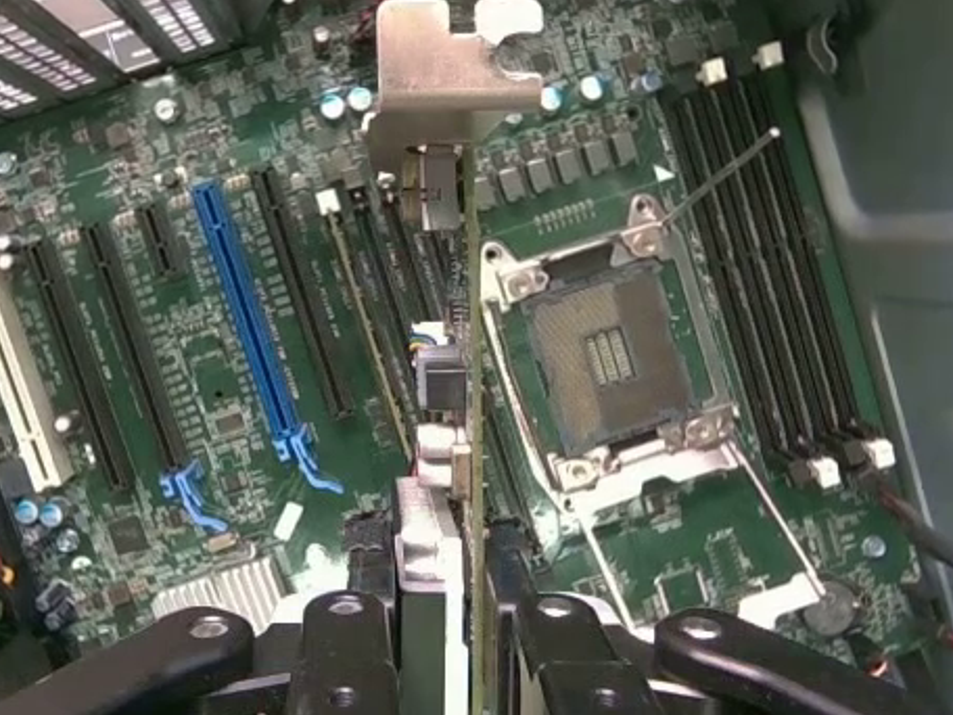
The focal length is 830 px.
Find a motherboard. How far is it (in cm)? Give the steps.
Pixel: (174, 320)
Endpoints: (1, 482), (826, 230)
Span in pixels = sqrt((826 - 1)**2 + (482 - 230)**2) = 863 px
True span ~ 30.6 cm
Distance = focal length * true span / span in pixels = 830 * 30.6 / 863 = 29.4 cm
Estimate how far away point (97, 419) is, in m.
0.285
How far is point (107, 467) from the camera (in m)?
0.286
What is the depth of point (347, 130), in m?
0.286
